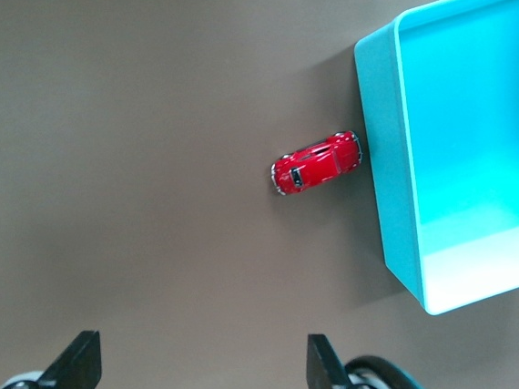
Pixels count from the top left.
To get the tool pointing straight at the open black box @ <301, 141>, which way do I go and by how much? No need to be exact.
I can't tell, because I don't see any open black box.
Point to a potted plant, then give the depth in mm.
This photo doesn't show any potted plant.
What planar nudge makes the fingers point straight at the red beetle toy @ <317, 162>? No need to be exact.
right: 112 mm and up: 88 mm
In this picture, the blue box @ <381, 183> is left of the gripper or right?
right
